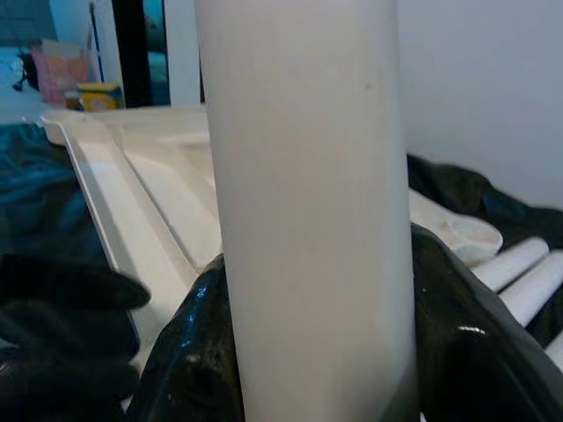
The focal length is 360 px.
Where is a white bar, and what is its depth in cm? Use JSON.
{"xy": [300, 72], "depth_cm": 5.6}
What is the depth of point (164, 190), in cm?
41.9
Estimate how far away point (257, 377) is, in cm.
6.1
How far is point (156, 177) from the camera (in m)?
0.44
